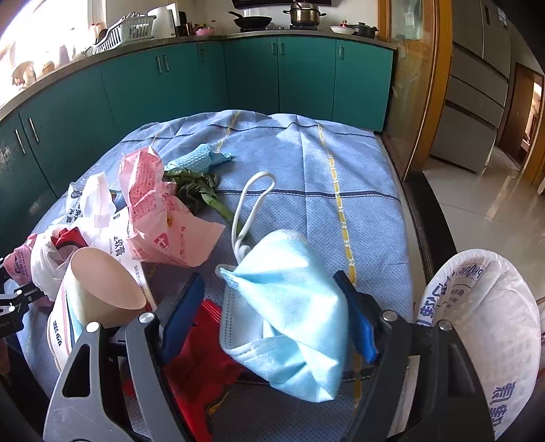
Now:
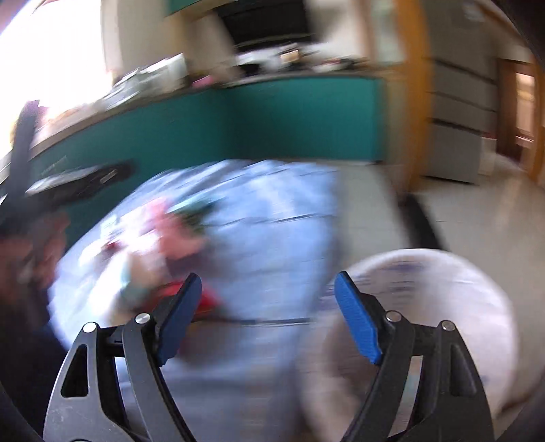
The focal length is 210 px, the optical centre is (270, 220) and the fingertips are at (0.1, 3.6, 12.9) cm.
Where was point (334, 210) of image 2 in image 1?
[389, 188]
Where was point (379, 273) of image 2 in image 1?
[454, 275]
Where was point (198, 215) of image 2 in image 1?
[206, 176]
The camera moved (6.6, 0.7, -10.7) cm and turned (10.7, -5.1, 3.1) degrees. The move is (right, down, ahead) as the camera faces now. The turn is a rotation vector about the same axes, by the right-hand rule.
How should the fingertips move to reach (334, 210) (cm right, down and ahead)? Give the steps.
In image 1: (389, 188)
Lens distortion: too large to triangulate
Estimated depth: about 33.1 cm
Right of the camera: about 10.5 cm
Down from the camera: about -1.6 cm
From the fingertips = (right, down, depth) - fingertips = (10.5, -1.6, 33.1) - (0.1, 3.6, 12.9) = (10.4, -5.2, 20.2) cm
Between the fingers? no
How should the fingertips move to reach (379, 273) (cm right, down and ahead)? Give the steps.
In image 1: (454, 275)
Lens distortion: too large to triangulate
Estimated depth: about 24.2 cm
Right of the camera: about 14.4 cm
Down from the camera: about 6.9 cm
From the fingertips = (right, down, depth) - fingertips = (14.4, 6.9, 24.2) - (0.1, 3.6, 12.9) = (14.3, 3.3, 11.3) cm
Between the fingers? no
